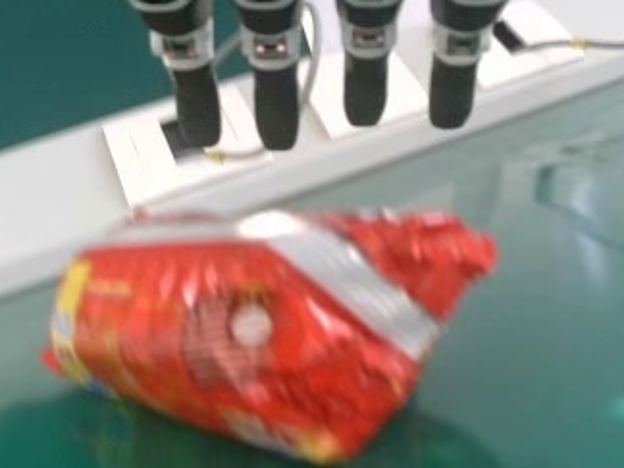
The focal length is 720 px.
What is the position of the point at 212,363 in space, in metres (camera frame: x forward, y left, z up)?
(0.147, 0.020, -0.027)

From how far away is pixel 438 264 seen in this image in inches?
6.16

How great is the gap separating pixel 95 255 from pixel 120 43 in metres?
0.380

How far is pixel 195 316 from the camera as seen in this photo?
0.152 meters

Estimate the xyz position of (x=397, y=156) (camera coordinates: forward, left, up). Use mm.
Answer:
(532, -64, 56)

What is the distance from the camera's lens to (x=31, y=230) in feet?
1.572

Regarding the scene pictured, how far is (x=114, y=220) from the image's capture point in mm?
482

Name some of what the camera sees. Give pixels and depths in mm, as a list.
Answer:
- packet (266,326): 144 mm

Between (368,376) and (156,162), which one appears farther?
(156,162)

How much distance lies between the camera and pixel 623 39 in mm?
595

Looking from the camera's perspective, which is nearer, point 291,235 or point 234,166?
point 291,235

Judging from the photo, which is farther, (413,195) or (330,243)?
(413,195)

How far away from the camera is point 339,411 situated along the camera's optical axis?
0.143 m

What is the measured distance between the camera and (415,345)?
0.153m

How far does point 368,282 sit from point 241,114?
39.5 centimetres

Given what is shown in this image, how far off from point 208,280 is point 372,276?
1.37 inches

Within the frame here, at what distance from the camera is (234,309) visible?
0.146 m

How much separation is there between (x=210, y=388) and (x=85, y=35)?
0.453 m
